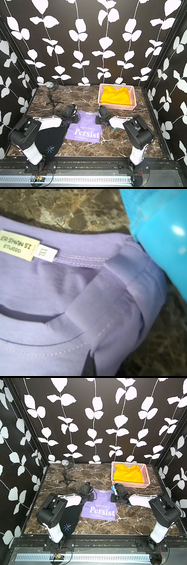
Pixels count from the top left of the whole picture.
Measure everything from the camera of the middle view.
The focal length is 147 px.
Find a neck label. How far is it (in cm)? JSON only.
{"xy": [15, 248], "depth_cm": 12.4}
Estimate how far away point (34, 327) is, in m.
0.103
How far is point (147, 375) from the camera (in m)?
0.092
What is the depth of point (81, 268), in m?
0.106
